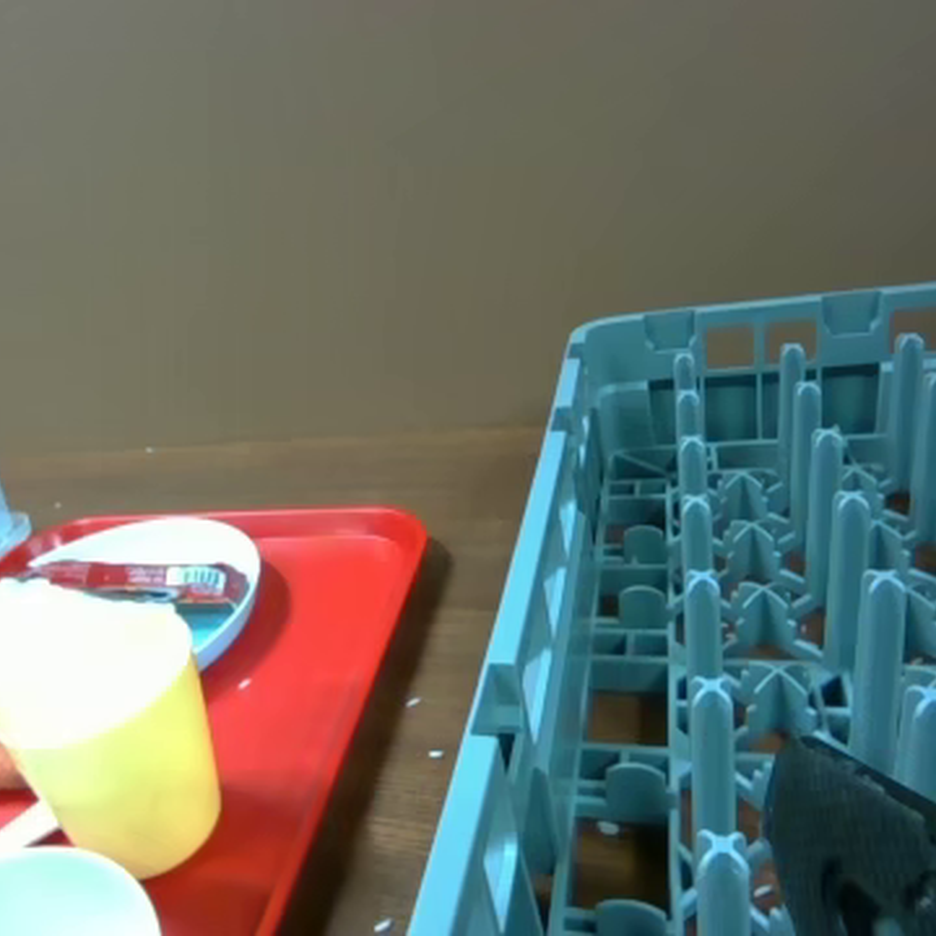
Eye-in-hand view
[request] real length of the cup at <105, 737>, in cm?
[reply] It's about 9.7 cm long.
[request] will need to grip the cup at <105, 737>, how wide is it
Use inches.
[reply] About 2.5 in across.
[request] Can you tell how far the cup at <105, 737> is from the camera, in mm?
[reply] The depth is 280 mm.
